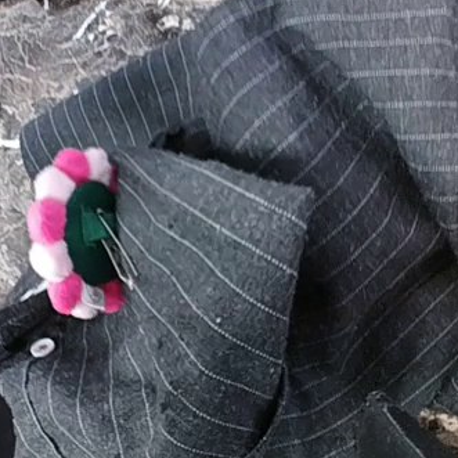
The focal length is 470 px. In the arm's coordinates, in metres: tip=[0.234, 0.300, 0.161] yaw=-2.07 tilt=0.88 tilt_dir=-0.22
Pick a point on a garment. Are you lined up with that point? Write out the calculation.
Garment: pixel (365, 209)
Spot straight below the gripper: (223, 410)
Offset right in the image: about 0.046 m
Offset up in the image: about 0.066 m
Image right, in the arm's axes = (cos(yaw), sin(yaw)) = (cos(-2.07), sin(-2.07)) = (-0.479, -0.878)
Image up, in the arm's axes = (-sin(yaw), cos(yaw)) = (0.878, -0.479)
Move = offset right * image right + offset up * image up = 0.046 * (-0.479, -0.878) + 0.066 * (0.878, -0.479) = (0.036, -0.072) m
New position = tip + move = (0.234, 0.300) + (0.036, -0.072) = (0.270, 0.228) m
Distance to move = sqrt(0.036^2 + (-0.072)^2) = 0.080 m
Lined up (within 0.02 m)? 0.080 >= 0.02, so no
